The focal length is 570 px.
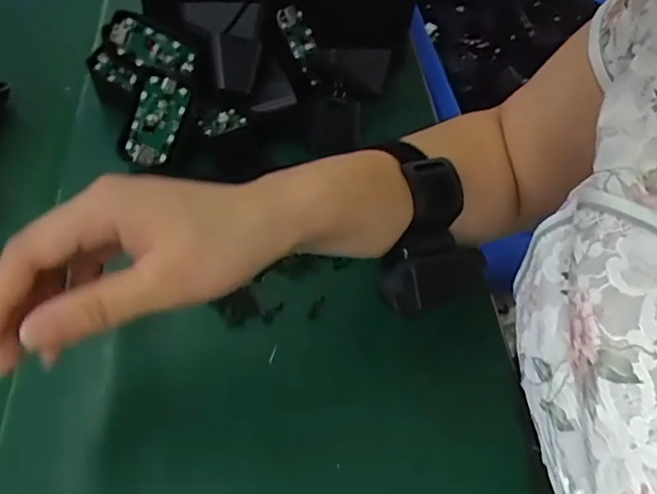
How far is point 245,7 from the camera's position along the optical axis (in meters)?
0.423

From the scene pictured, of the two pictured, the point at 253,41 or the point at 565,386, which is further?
the point at 253,41

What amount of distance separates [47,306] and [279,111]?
256 millimetres

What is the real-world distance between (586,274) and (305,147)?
0.954 feet

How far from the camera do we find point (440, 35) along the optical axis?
75.7cm

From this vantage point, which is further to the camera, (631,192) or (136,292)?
(136,292)

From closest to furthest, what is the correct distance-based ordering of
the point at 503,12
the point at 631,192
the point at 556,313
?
the point at 631,192
the point at 556,313
the point at 503,12

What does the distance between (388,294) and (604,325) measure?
0.445 feet

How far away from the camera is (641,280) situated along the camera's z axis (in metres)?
0.186

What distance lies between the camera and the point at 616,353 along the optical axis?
0.183 m

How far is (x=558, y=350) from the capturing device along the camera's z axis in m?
0.216

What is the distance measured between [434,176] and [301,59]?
0.670 feet

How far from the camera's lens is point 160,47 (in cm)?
42.4

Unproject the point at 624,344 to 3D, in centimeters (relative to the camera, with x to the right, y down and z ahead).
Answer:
(9.6, 3.1, 18.3)

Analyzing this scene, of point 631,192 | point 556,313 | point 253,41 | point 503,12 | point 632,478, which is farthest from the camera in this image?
point 503,12

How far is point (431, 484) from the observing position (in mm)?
354

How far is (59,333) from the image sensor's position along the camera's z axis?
0.218m

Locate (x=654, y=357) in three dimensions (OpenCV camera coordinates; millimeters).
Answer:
(103, 35, 179)

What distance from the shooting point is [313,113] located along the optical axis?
44.1 centimetres

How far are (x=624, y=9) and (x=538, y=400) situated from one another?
0.175 meters

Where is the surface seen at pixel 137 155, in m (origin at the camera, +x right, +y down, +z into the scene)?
(-0.138, -0.066, 0.408)

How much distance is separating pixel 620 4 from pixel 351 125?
9.12 inches

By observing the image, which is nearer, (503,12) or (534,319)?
(534,319)
